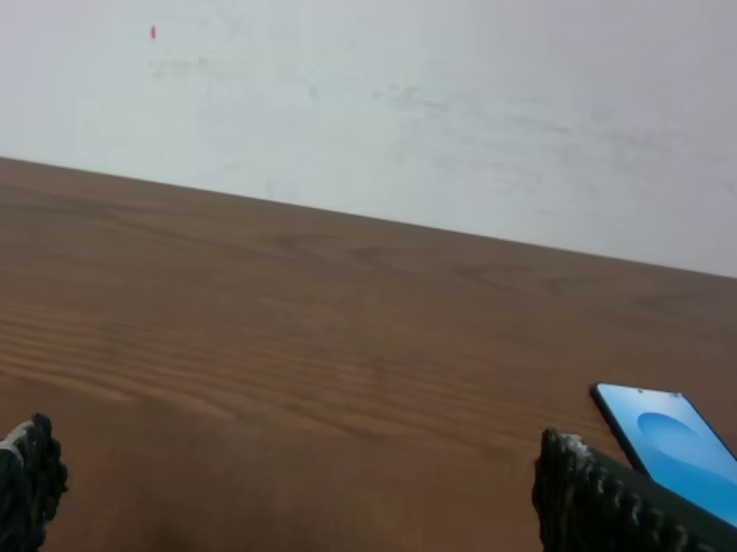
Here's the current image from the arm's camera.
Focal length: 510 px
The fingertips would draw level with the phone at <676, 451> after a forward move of 18.4cm.
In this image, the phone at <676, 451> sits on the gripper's right.
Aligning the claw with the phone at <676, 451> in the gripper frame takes 25.2cm right and 17.9cm down.
